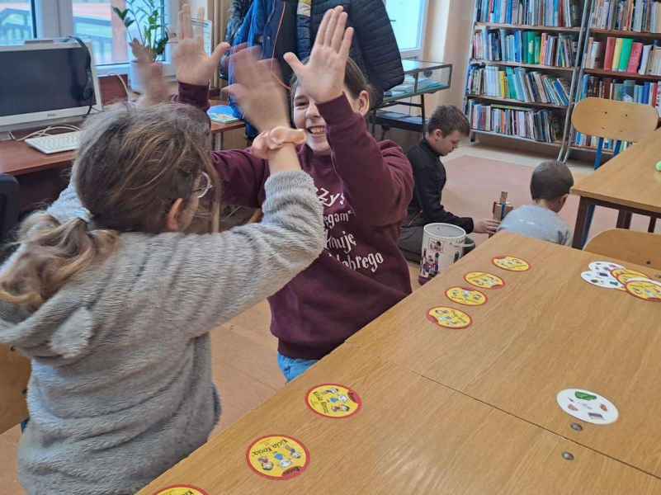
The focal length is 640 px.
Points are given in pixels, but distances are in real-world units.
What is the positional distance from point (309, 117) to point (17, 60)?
71.0 inches

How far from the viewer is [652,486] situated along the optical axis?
83 centimetres

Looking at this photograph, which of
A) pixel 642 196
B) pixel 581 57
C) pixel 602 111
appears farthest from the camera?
pixel 581 57

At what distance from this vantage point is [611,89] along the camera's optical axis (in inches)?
214

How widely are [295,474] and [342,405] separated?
164 mm

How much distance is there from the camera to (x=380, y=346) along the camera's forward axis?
3.68 feet

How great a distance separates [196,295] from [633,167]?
7.23 feet

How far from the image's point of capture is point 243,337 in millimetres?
2559

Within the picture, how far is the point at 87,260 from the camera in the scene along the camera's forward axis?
0.79 m

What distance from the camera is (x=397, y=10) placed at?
5.74 meters

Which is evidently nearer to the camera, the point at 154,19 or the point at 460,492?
the point at 460,492

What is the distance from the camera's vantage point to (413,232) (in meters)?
3.35

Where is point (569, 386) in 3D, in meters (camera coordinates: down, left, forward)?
(0.22, -0.39, 1.03)

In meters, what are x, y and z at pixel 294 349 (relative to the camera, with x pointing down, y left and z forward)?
(0.22, 0.08, 1.39)

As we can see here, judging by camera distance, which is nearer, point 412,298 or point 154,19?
point 412,298

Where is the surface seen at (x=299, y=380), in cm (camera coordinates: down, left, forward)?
(21, 5, 101)

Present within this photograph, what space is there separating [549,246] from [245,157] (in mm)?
800

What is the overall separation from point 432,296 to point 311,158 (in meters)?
0.41

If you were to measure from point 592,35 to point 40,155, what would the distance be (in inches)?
188

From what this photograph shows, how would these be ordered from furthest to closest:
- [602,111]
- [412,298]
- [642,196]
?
[602,111]
[642,196]
[412,298]

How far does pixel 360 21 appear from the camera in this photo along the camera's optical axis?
3.31 meters

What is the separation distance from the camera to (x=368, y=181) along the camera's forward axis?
1149 mm

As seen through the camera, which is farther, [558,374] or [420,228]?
[420,228]
